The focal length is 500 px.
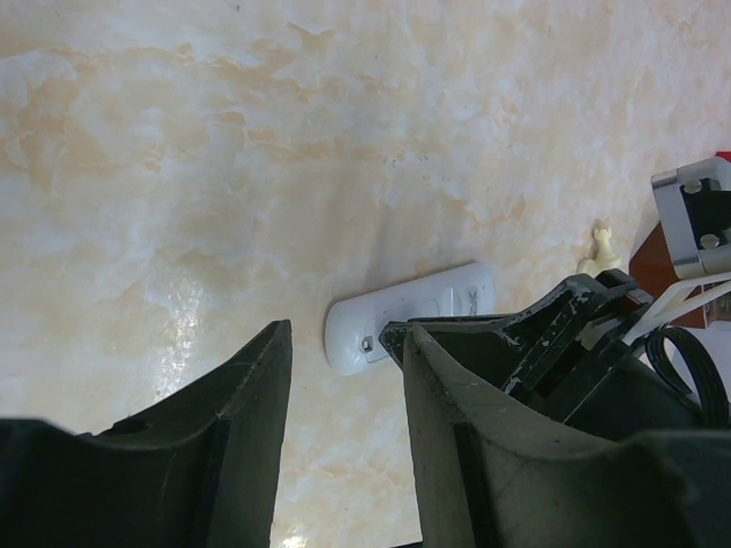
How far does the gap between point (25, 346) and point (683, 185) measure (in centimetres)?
26.2

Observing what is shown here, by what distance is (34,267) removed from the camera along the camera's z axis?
194mm

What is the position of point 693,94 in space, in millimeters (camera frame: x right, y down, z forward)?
(367, -202, 564)

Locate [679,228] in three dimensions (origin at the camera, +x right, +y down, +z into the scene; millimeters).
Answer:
(112, -16, 181)

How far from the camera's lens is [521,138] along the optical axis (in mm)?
380

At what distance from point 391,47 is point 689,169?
175 millimetres

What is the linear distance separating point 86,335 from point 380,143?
188mm

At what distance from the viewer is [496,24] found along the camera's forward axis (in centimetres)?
34.0

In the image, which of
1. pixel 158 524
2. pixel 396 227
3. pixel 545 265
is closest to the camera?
pixel 158 524

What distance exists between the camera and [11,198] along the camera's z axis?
18.5 cm

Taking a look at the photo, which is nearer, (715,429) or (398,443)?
(715,429)

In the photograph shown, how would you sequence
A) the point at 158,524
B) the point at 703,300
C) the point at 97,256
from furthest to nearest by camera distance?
the point at 97,256 → the point at 703,300 → the point at 158,524

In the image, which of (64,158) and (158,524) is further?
(64,158)

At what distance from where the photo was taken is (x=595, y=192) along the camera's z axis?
0.465m

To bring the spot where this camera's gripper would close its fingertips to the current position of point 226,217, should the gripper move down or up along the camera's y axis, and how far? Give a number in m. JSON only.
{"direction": "up", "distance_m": 0.047}

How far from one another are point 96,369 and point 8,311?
0.044 metres

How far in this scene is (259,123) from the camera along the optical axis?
9.62 inches

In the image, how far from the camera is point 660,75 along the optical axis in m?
0.505

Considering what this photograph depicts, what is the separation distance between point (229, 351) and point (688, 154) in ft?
1.900

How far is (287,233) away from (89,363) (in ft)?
0.375

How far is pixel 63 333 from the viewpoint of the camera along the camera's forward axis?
0.204 m

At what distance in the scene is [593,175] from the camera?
45.7cm

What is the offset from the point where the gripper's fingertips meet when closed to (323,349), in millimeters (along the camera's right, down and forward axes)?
(-19, 26, 147)

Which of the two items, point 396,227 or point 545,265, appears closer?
point 396,227

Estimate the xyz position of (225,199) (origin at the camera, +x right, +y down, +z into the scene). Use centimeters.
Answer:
(-6.9, -3.7, 24.0)

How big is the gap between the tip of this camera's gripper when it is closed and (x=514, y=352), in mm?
99

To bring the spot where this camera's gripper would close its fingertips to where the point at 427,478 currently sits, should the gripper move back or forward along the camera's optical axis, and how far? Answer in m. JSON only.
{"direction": "back", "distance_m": 0.048}
